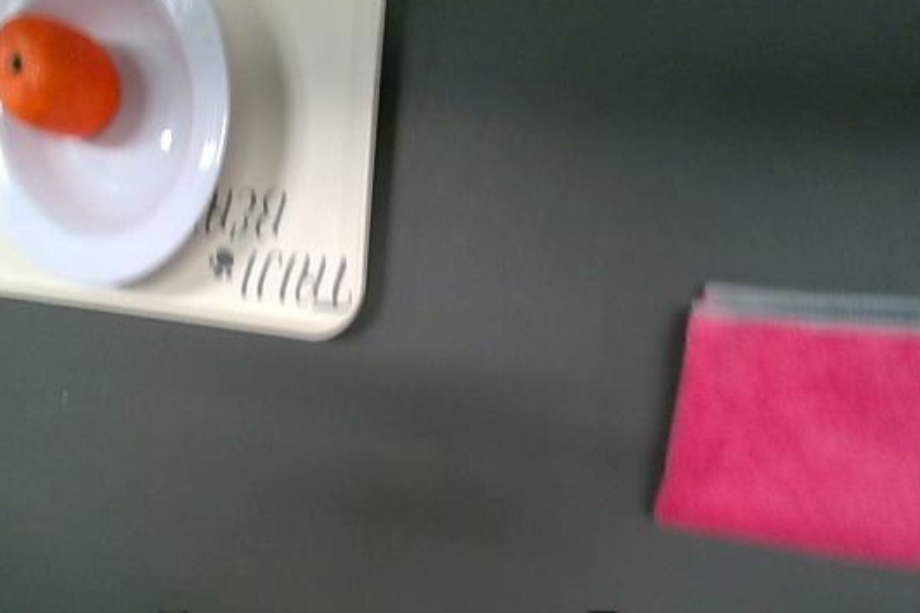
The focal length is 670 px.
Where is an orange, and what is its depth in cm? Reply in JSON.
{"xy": [54, 77], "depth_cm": 39.8}
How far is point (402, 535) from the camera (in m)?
0.419
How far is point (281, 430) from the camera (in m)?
0.440
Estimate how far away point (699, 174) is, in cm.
32.8
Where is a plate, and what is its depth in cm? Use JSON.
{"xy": [104, 206], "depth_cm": 46.4}
